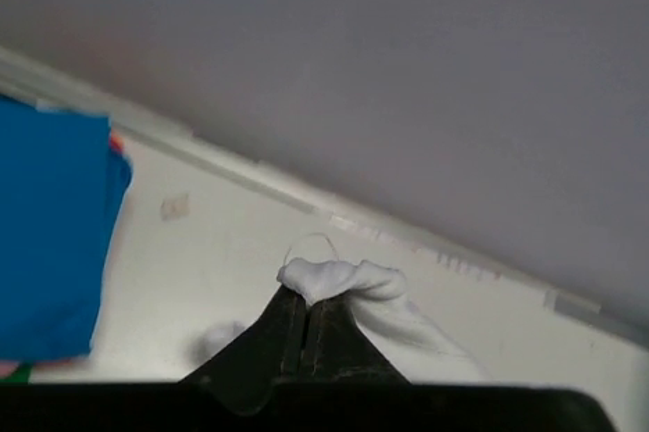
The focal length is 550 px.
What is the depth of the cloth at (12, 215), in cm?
42.5
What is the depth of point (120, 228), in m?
0.504
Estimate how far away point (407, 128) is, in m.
0.467
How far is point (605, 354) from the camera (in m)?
0.650
